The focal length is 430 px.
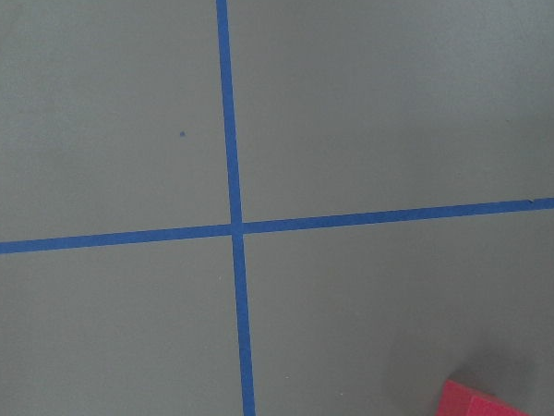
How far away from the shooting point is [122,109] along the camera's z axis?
0.397 metres

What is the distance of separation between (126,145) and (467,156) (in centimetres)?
31.3

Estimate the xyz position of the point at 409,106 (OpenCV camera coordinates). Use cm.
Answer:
(12.3, -9.4, 39.8)

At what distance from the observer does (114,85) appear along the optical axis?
0.400 m

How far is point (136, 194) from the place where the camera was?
387 mm

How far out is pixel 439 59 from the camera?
40.4 cm

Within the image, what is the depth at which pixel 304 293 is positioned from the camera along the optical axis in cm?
37.6

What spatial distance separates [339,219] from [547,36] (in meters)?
0.269

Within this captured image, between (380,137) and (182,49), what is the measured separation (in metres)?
0.203

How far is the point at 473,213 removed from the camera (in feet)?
1.262

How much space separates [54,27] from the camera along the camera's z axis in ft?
1.341

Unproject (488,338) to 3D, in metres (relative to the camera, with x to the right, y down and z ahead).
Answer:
(0.185, 0.114, 0.370)

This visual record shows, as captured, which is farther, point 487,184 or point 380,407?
point 487,184

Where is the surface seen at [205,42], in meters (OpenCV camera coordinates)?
(-0.067, -0.155, 0.406)

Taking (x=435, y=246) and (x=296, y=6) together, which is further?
(x=296, y=6)

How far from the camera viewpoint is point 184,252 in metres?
0.380

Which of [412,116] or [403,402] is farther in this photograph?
[412,116]

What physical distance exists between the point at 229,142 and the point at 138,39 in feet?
0.435

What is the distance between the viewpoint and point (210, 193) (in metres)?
0.387

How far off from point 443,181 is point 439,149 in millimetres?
30

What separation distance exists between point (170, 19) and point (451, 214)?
31.8cm
